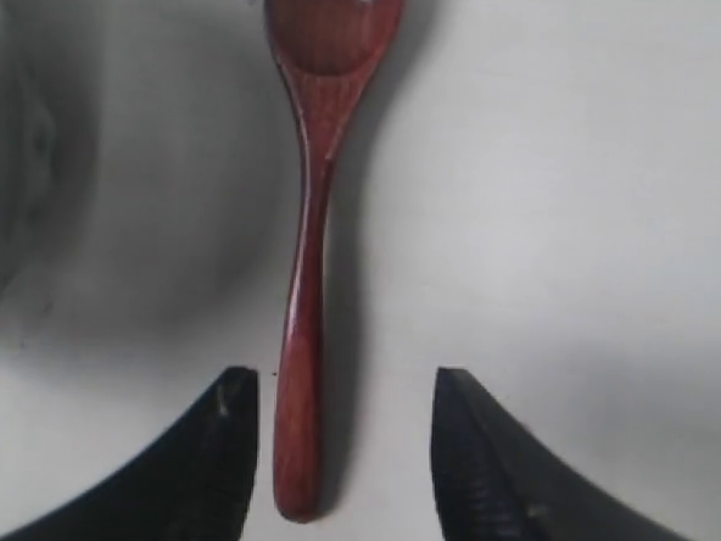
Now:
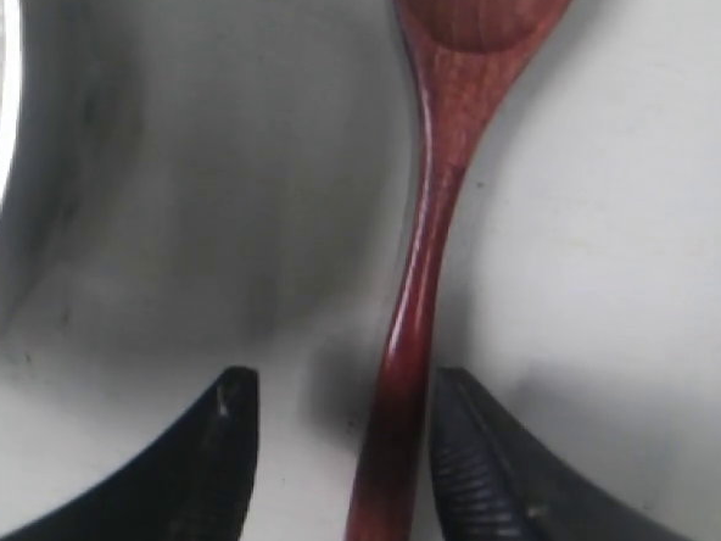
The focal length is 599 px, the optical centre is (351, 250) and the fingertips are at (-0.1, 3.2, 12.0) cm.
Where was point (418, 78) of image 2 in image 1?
[292, 97]
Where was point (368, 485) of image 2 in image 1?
[284, 417]
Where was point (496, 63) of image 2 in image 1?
[347, 82]
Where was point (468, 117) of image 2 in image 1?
[331, 123]
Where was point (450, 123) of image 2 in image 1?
[318, 129]
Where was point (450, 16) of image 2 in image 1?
[312, 49]
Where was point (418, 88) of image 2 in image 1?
[293, 104]
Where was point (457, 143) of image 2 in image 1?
[325, 143]
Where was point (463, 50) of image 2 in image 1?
[322, 74]
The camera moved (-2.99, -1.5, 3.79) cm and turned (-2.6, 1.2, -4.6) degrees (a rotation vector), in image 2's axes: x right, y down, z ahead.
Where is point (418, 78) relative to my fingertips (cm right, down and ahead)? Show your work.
Match in image 1: (292, 97)
Lens distortion: small
Corrected for the turn = (292, 97) rotated by (2.6, -1.2, 4.6) degrees = (292, 63)
Parallax in x = 292 - 418 = -126 px
Pixels from centre = 292 - 351 = -59 px
Depth = (focal length * move right - pixels from centre * move ahead) / parallax = (599 * (-2.99) - (-59) * 3.79) / (-126) = (-1791.01 - (-223.61)) / (-126) = -1567.4 / (-126) = 12.4 cm
Right of the camera = (x - centre x) * depth / focal length = (418 - 351) * 12.4 / 599 = 1.4 cm
Down from the camera = (y - centre y) * depth / focal length = (78 - 250) * 12.4 / 599 = -3.6 cm
Offset = (right, down, depth) - fingertips = (1.4, -3.6, 12.4) - (-0.1, 3.2, 12.0) = (1.5, -6.8, 0.4) cm
Would closing now pinch that exact spot? no
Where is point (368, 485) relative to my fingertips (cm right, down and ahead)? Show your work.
Match in image 1: (284, 417)
Lens distortion: small
Corrected for the turn = (284, 417) rotated by (2.6, -1.2, 4.6) degrees = (260, 382)
Parallax in x = 260 - 368 = -108 px
Pixels from centre = 260 - 351 = -91 px
Depth = (focal length * move right - pixels from centre * move ahead) / parallax = (599 * (-2.99) - (-91) * 3.79) / (-108) = (-1791.01 - (-344.89)) / (-108) = -1446.12 / (-108) = 13.4 cm
Right of the camera = (x - centre x) * depth / focal length = (368 - 351) * 13.4 / 599 = 0.4 cm
Down from the camera = (y - centre y) * depth / focal length = (485 - 250) * 13.4 / 599 = 5.3 cm
Offset = (right, down, depth) - fingertips = (0.4, 5.3, 13.4) - (-0.1, 3.2, 12.0) = (0.5, 2.1, 1.4) cm
Would closing now pinch that exact spot? no
